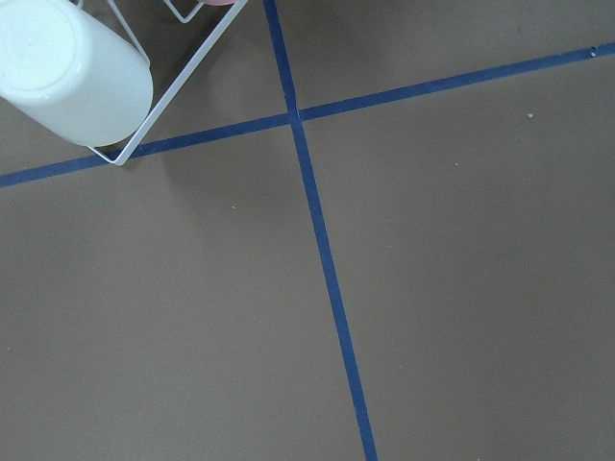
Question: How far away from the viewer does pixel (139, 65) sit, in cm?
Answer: roughly 28.2cm

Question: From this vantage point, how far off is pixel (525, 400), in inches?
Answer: roughly 15.1in

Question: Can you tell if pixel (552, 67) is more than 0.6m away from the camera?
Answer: no

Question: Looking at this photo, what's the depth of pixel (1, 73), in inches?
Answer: roughly 8.5in

